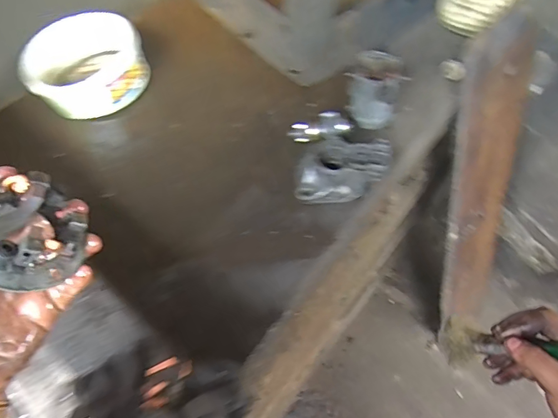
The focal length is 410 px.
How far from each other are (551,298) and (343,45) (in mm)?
972

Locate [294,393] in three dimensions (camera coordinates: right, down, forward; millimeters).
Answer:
(47, 546, 1203)

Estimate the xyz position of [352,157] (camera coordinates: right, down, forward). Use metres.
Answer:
(0.118, -0.082, 0.651)

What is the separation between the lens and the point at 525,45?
827mm

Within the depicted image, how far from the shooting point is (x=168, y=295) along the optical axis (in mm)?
568

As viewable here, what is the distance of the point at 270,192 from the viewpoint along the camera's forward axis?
66.2 centimetres

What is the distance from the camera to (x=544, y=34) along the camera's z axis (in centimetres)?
86.9

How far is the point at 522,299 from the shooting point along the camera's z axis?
1.28 meters

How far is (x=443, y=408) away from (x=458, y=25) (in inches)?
40.12

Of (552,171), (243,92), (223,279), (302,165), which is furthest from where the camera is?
(552,171)

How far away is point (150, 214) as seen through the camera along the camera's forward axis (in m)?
0.64

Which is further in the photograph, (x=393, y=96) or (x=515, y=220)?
(x=515, y=220)

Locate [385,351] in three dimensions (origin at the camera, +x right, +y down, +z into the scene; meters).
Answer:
(0.334, 0.447, 1.273)

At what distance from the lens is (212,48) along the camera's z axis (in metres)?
0.86

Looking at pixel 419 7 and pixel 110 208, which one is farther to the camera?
pixel 419 7

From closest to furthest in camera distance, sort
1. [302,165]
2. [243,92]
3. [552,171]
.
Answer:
[302,165] < [243,92] < [552,171]

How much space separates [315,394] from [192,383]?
93.7 cm

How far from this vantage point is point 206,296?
57.2 cm

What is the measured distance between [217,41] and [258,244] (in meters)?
0.49

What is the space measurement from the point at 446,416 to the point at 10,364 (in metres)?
1.22

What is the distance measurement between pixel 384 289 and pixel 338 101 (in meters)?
0.82

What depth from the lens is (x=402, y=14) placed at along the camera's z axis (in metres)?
0.87
